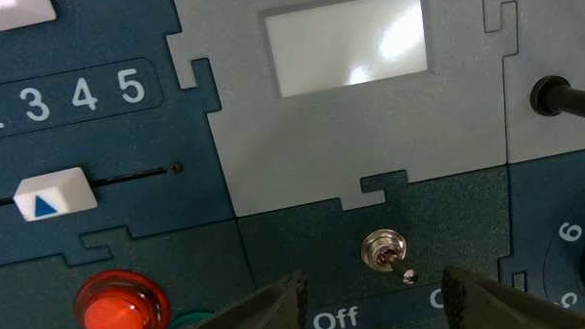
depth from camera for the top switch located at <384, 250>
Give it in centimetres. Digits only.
15.7
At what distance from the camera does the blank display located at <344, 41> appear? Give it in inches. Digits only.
5.3
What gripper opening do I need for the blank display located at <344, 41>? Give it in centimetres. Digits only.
2.6
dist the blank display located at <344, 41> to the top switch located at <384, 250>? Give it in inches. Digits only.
2.9
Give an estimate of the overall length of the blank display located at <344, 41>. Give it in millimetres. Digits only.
50
